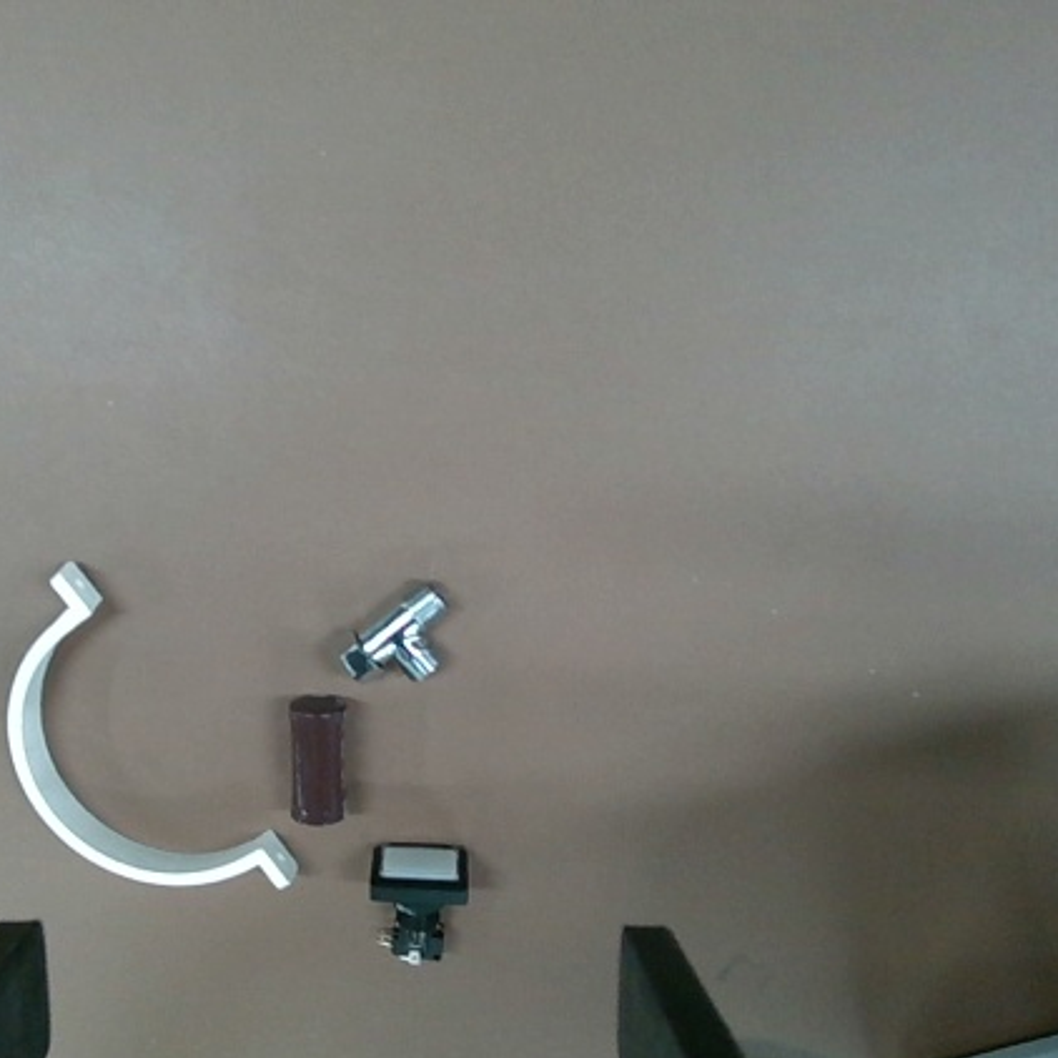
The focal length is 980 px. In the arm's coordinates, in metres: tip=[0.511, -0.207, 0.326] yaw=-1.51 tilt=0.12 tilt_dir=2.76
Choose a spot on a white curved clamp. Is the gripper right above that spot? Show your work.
White curved clamp: at (73, 803)
Spot straight below the gripper: (405, 613)
Error right in the image: about -0.182 m
Error up in the image: about -0.105 m
Image right, in the arm's axes = (cos(yaw), sin(yaw)) = (cos(-1.51), sin(-1.51)) = (0.061, -0.998)
Image up, in the arm's axes = (-sin(yaw), cos(yaw)) = (0.998, 0.061)
Move = error right * image right + error up * image up = -0.182 * (0.061, -0.998) + (-0.105) * (0.998, 0.061) = (-0.116, 0.175) m
Target = tip + move = (0.511, -0.207) + (-0.116, 0.175) = (0.395, -0.032) m
Distance to move = sqrt((-0.116)^2 + 0.175^2) = 0.210 m
Lined up (within 0.02 m)? 0.210 >= 0.02, so no
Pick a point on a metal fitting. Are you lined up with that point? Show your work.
Metal fitting: at (399, 638)
Spot straight below the gripper: (405, 613)
Error right in the image: about -0.004 m
Error up in the image: about -0.012 m
Image right, in the arm's axes = (cos(yaw), sin(yaw)) = (cos(-1.51), sin(-1.51)) = (0.061, -0.998)
Image up, in the arm's axes = (-sin(yaw), cos(yaw)) = (0.998, 0.061)
Move = error right * image right + error up * image up = -0.004 * (0.061, -0.998) + (-0.012) * (0.998, 0.061) = (-0.012, 0.003) m
Target = tip + move = (0.511, -0.207) + (-0.012, 0.003) = (0.499, -0.204) m
Distance to move = sqrt((-0.012)^2 + 0.003^2) = 0.012 m
Lined up (within 0.02 m)? 0.012 < 0.02, so yes
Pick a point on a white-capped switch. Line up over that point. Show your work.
White-capped switch: at (419, 883)
Spot straight below the gripper: (405, 613)
Error right in the image: about 0.004 m
Error up in the image: about -0.137 m
Image right, in the arm's axes = (cos(yaw), sin(yaw)) = (cos(-1.51), sin(-1.51)) = (0.061, -0.998)
Image up, in the arm's axes = (-sin(yaw), cos(yaw)) = (0.998, 0.061)
Move = error right * image right + error up * image up = 0.004 * (0.061, -0.998) + (-0.137) * (0.998, 0.061) = (-0.136, -0.012) m
Target = tip + move = (0.511, -0.207) + (-0.136, -0.012) = (0.375, -0.219) m
Distance to move = sqrt((-0.136)^2 + (-0.012)^2) = 0.137 m
Lined up to begin with (within 0.02 m)? 0.137 >= 0.02, so no
